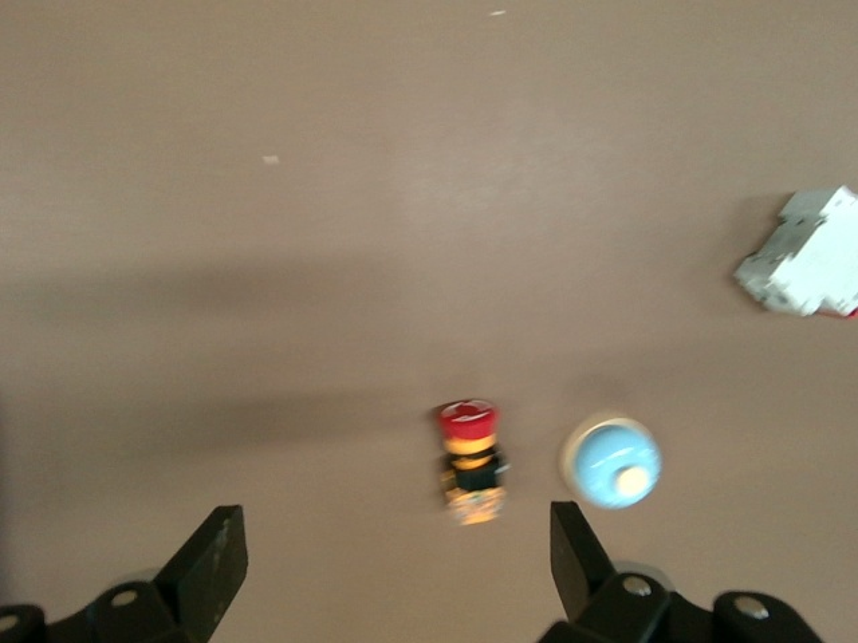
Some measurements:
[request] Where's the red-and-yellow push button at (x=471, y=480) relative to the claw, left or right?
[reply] Right
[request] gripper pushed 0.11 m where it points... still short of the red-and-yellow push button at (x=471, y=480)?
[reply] Yes
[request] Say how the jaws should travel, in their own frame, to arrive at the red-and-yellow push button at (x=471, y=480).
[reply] Right by 0.038 m, down by 0.064 m and forward by 0.172 m
